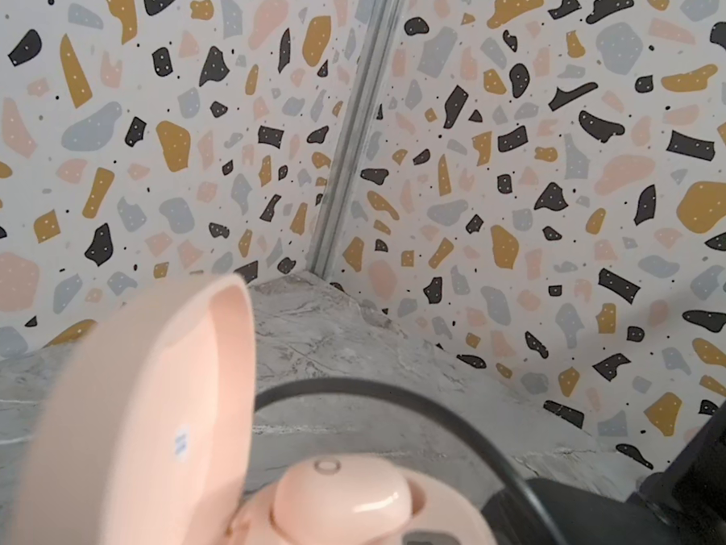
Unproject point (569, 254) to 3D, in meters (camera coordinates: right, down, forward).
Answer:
(0.287, -0.023, 0.755)

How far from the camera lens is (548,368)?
31.07 inches

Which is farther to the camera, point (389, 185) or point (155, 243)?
point (389, 185)

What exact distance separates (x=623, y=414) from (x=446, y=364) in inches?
9.81

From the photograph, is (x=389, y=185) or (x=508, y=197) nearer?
(x=508, y=197)

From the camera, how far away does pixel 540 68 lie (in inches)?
28.98

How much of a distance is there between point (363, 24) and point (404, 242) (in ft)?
1.031

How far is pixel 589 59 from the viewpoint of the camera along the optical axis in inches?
27.84

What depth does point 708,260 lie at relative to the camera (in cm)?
67.5

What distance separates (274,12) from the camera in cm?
63.2

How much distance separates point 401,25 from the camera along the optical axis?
2.655 feet

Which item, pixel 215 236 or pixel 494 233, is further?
pixel 494 233

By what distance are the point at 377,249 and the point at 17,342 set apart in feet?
1.735

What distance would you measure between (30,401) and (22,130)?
0.214m

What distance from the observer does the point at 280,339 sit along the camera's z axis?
2.189ft

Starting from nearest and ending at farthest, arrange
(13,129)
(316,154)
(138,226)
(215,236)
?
(13,129)
(138,226)
(215,236)
(316,154)

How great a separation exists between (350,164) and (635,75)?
41.9 cm

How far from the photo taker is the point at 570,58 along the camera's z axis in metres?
0.717

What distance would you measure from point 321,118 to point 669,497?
70.9cm

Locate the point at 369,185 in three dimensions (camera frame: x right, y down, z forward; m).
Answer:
(0.010, -0.132, 0.885)

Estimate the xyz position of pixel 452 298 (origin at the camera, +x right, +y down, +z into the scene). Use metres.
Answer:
(0.140, 0.039, 0.851)

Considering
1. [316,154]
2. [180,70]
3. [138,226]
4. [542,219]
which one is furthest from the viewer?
[316,154]

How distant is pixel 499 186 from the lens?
2.583ft
